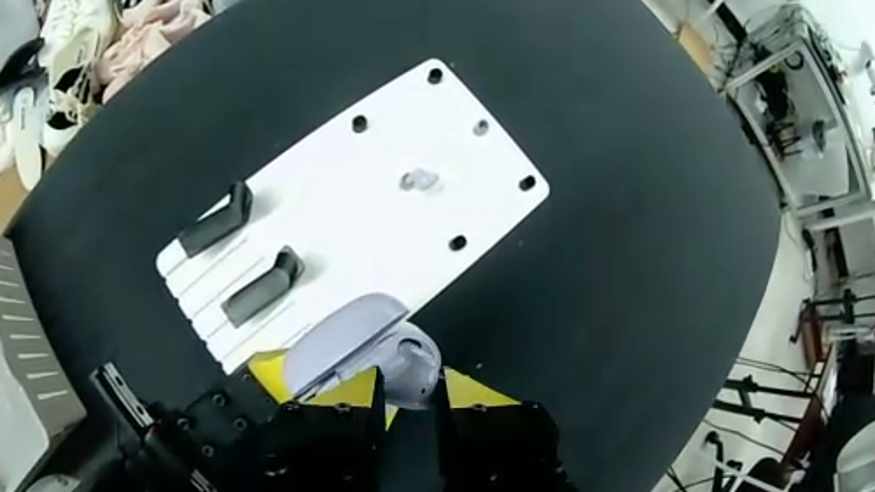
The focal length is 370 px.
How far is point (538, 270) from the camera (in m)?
0.298
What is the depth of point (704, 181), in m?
0.354
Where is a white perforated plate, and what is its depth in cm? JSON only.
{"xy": [331, 202], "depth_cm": 27.4}
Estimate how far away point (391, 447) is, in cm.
25.6
